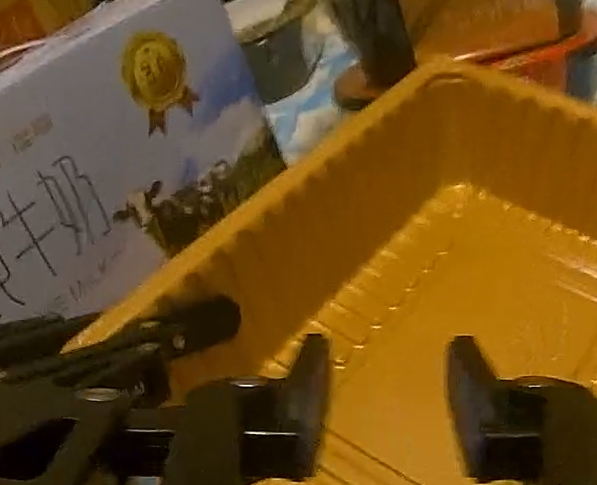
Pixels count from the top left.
What distance separates the surface at 462,78 from the camera? I need it in cm. Answer: 35.6 cm
I'm trying to figure out if the surface at 469,197 or the surface at 262,49 is closer to the camera. Which? Answer: The surface at 469,197
I'd like the distance from the camera to the surface at 149,16. I need it in cm. Answer: 37.3 cm
Depth order question: does the surface at 119,450 come after the surface at 576,238 going away from the camera? Answer: No
Measure how far the surface at 262,49 and the surface at 576,238 are from each other. I need it in cm. Answer: 46.7 cm
Distance from the surface at 119,450 to the surface at 462,78? I need it in cm. Answer: 31.5 cm
